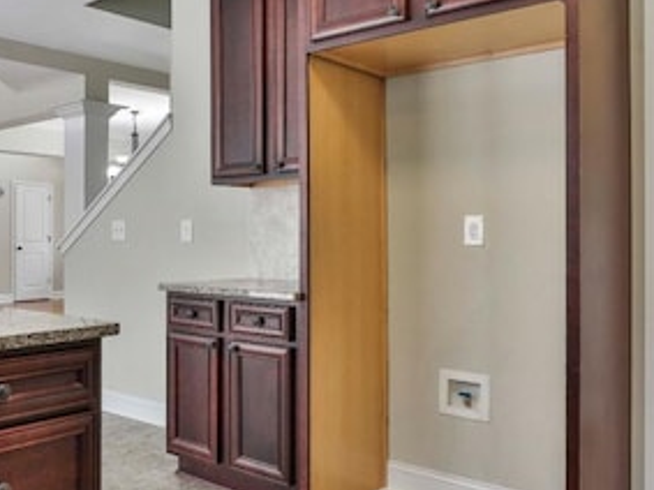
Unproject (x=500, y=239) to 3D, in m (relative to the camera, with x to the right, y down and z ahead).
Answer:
(0.65, -0.02, 3.02)

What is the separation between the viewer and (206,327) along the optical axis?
310 centimetres

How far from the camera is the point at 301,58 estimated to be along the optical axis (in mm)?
2759

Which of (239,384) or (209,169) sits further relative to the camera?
(209,169)

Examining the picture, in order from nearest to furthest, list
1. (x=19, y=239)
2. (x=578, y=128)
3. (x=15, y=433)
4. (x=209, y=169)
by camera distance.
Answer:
(x=15, y=433) → (x=578, y=128) → (x=209, y=169) → (x=19, y=239)

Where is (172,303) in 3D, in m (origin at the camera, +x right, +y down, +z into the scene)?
(-0.72, 0.27, 3.22)

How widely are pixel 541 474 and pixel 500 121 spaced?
4.47ft

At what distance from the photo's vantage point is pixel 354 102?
10.0 ft

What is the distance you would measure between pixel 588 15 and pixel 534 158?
2.39 ft

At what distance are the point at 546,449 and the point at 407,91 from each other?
5.02 ft

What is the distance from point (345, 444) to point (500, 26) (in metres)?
1.68

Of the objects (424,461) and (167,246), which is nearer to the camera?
(424,461)

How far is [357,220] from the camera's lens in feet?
10.1

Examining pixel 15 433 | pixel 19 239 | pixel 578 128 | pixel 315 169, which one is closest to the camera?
pixel 15 433

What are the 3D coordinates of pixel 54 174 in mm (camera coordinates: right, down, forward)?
(-4746, -1236, 11806)

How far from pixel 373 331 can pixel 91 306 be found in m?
2.26

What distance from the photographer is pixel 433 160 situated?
3.16 meters

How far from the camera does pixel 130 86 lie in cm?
657

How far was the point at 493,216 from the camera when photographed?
3033 millimetres

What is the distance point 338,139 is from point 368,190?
0.31 metres

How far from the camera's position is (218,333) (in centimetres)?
306

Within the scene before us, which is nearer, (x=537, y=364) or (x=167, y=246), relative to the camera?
(x=537, y=364)

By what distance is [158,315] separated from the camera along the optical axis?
13.8 ft
